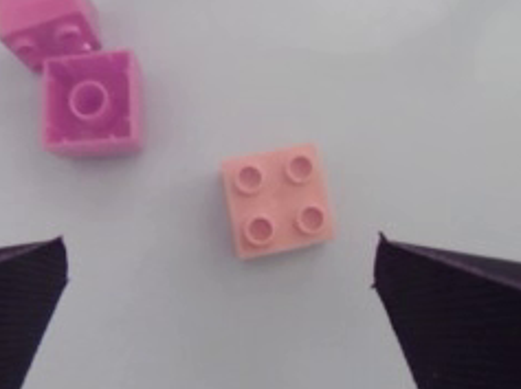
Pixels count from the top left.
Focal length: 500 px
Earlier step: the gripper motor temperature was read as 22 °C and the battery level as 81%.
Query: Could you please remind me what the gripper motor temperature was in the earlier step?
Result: 22 °C
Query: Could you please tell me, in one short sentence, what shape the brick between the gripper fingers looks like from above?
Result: It looks roughly square from above.
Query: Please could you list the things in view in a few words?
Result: Three toy bricks, two gripper fingers, pale surface
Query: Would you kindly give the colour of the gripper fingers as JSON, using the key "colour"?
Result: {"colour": "black"}
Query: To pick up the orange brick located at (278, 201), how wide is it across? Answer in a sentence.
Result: From the image, the width of the orange brick located at (278, 201) is estimated at 0.03 metres.
